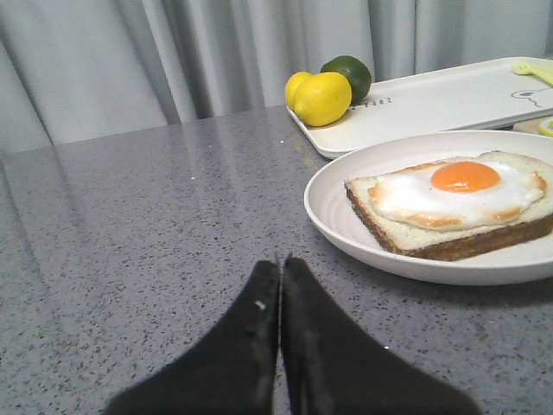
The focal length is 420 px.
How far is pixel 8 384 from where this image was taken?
0.221 m

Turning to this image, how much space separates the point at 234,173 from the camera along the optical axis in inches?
17.36

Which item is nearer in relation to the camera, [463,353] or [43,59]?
[463,353]

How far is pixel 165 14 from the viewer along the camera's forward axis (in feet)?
2.032

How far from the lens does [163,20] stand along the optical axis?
2.019 feet

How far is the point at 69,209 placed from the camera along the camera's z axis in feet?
1.398

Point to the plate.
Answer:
(345, 229)

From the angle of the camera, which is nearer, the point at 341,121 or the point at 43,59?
the point at 341,121

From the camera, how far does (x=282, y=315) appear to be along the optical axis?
0.336ft

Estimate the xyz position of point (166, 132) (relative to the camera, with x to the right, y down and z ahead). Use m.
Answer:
(-0.165, -0.085, 0.635)

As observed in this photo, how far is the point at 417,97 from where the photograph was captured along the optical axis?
591mm

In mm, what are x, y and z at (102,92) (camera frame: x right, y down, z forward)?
(-261, -145, 641)

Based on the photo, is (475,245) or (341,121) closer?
(475,245)

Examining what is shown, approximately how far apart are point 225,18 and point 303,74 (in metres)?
0.172

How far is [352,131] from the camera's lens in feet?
1.632

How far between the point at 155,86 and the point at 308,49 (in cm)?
24.9

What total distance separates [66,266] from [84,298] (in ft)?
0.183

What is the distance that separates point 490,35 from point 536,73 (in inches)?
6.17
